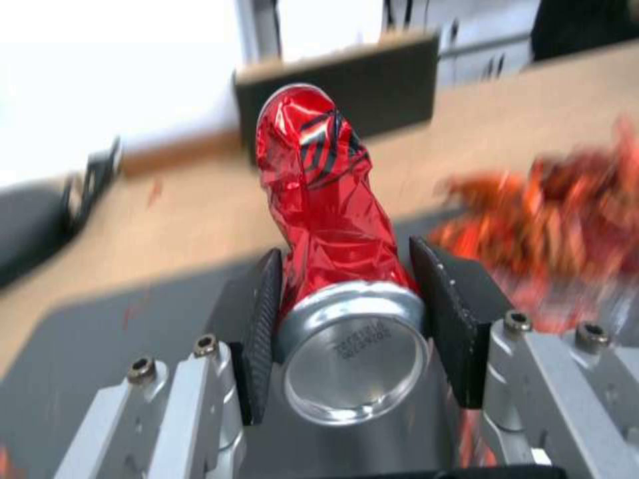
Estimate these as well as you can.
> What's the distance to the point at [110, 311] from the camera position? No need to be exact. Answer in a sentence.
I'd say 24cm.
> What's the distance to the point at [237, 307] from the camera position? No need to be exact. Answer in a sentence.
I'd say 9cm.
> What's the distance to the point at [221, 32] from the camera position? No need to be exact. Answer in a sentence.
I'd say 37cm.
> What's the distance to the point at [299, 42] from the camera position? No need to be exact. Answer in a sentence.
I'd say 37cm.
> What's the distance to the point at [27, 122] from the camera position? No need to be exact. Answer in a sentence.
I'd say 40cm.
